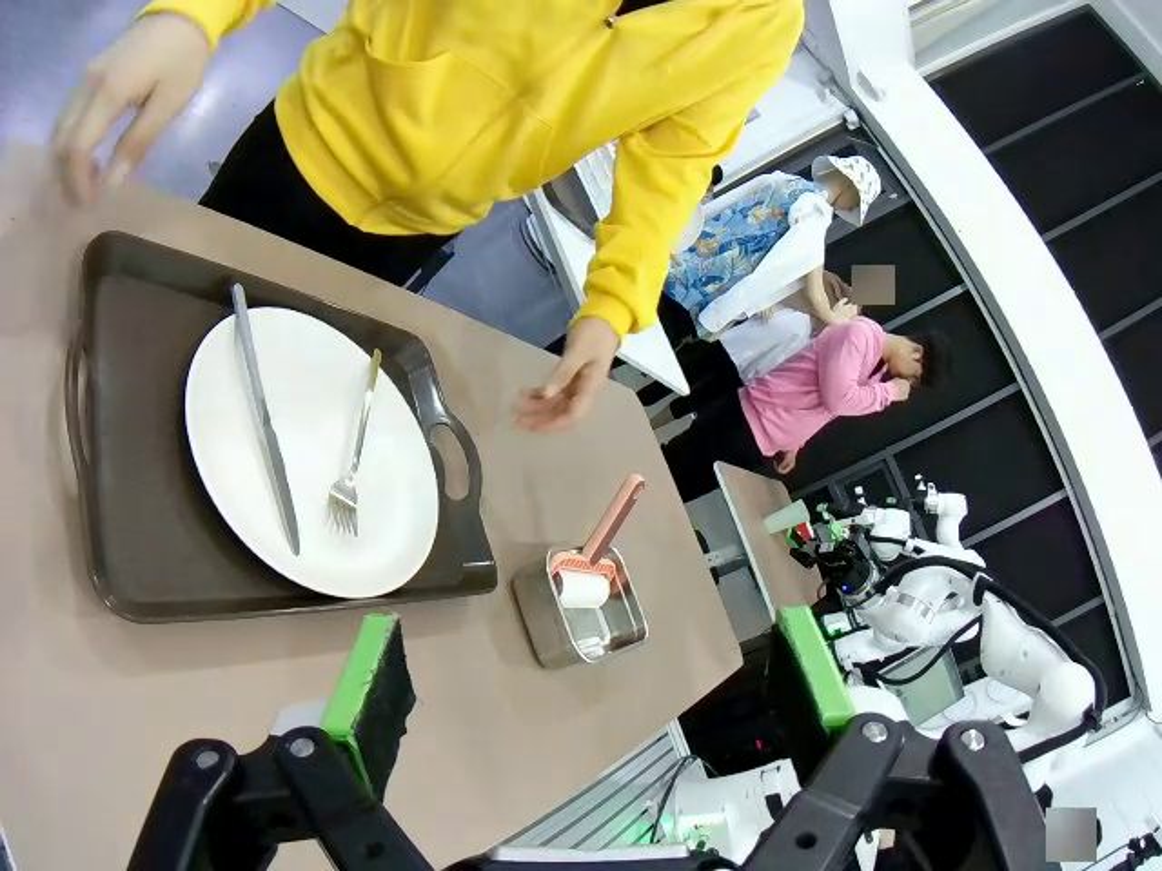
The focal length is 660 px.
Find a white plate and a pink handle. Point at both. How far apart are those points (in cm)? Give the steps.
White plate: at (313, 367), depth ≈ 53.9 cm
Pink handle: at (614, 516), depth ≈ 69.0 cm
Difference across the image ≈ 30.4 cm
Depth difference = 69.0 - 53.9 = 15.1 cm
Straight-line distance = √(difference across the image² + depth difference²) = √(30.4² + 15.1²) = 33.9 cm
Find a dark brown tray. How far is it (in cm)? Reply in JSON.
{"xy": [167, 561], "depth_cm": 35.7}
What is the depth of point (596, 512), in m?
0.925
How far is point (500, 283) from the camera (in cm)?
298.8
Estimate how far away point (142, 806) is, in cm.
26.7
